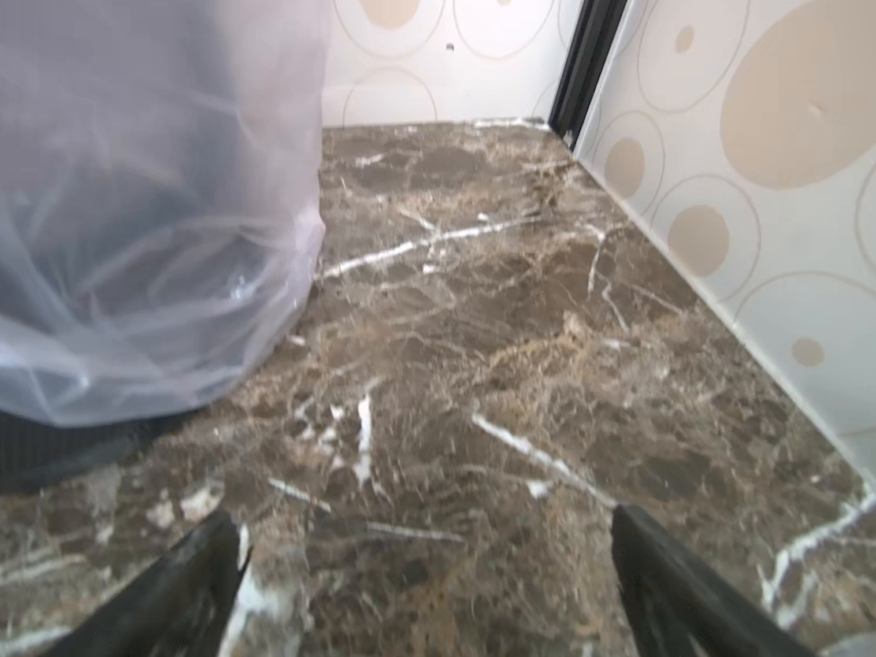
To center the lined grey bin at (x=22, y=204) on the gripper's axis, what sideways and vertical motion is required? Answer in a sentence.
Go 8.8 cm to the left and 6.9 cm up.
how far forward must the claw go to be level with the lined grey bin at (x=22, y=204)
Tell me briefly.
The lined grey bin at (x=22, y=204): 2.1 cm.
